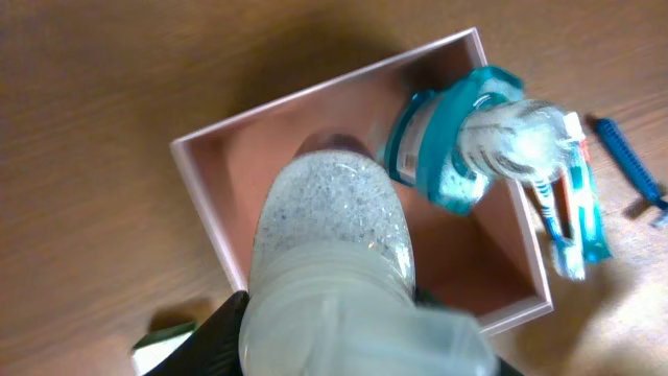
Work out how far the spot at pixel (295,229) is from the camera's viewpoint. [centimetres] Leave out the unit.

9.1

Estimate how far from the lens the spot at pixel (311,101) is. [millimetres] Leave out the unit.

287

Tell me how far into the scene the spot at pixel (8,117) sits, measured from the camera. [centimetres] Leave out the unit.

28.0

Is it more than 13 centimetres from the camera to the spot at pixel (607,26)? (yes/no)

Yes.

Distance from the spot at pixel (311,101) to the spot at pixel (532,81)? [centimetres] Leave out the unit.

19.6

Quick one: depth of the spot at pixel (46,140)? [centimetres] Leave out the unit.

28.4

